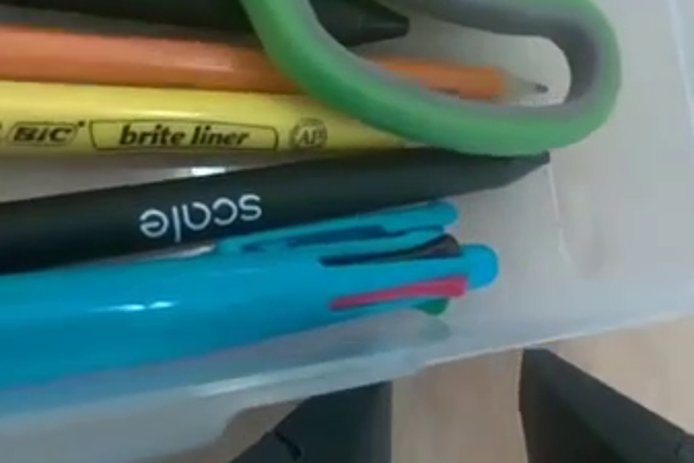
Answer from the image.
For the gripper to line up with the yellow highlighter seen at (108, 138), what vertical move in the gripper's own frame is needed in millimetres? up: 39 millimeters
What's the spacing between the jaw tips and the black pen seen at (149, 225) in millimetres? 53 millimeters
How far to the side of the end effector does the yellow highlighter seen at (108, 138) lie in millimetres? left: 50 millimeters
